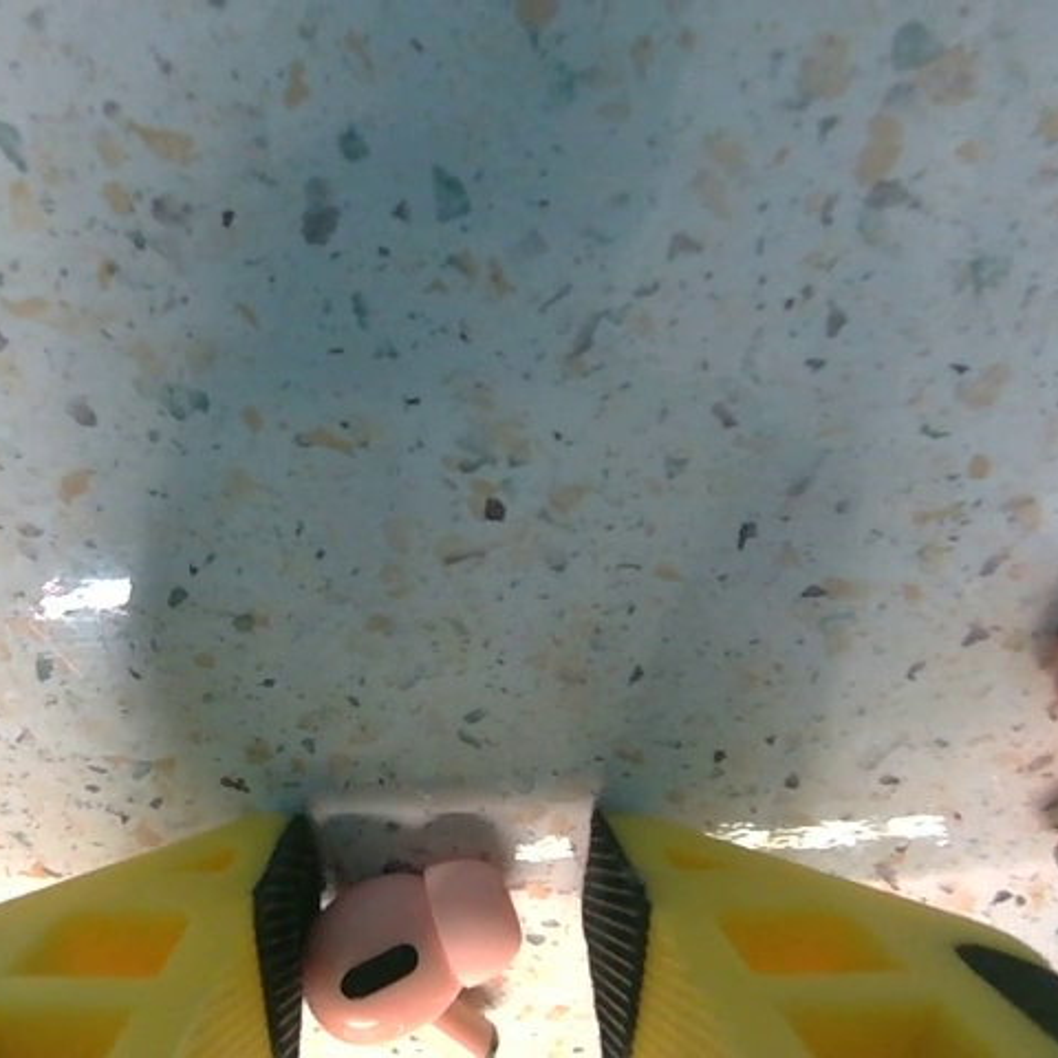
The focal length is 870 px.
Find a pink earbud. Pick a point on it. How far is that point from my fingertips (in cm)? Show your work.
Where the fingertips would meet: at (447, 858), depth ≈ 9.3 cm
Pink earbud: at (400, 942), depth ≈ 8.4 cm
Forward = object depth - fingertip depth = 8.4 - 9.3 = -0.9 cm
Right of the fingertips ≈ -0.5 cm
Down from the fingertips ≈ 0.5 cm
Straight-line distance = sqrt(forward^2 + right^2 + down^2) = sqrt((-0.9)^2 + (-0.5)^2 + 0.5^2) = 1.1 cm
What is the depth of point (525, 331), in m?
0.067
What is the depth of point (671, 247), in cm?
6.4
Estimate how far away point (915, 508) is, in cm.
7.3
